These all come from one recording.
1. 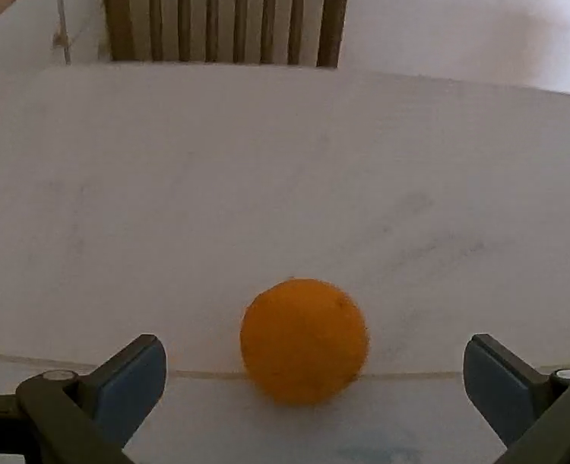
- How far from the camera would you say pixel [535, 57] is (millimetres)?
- approx. 1110 millimeters
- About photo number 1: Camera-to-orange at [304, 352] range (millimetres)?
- approx. 221 millimeters
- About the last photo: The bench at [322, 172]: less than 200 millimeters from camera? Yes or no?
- no
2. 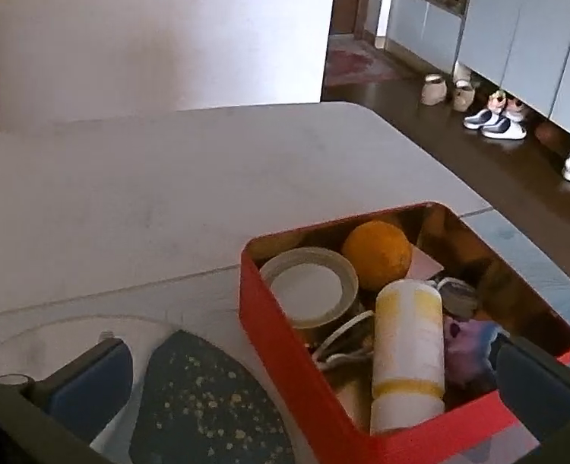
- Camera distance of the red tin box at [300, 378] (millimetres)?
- approx. 328 millimeters
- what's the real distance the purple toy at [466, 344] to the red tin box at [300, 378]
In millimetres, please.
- approx. 113 millimeters
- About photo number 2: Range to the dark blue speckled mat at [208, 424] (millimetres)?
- approx. 351 millimeters
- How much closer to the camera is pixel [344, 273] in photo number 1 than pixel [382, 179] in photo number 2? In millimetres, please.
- 301 millimeters
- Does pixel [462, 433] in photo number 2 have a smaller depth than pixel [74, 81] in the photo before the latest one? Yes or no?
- yes
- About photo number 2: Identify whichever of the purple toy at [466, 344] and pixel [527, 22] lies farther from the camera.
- pixel [527, 22]
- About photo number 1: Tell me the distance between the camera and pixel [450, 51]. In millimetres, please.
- approx. 1110 millimeters
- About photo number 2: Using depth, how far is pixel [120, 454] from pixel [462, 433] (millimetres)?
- approx. 211 millimeters
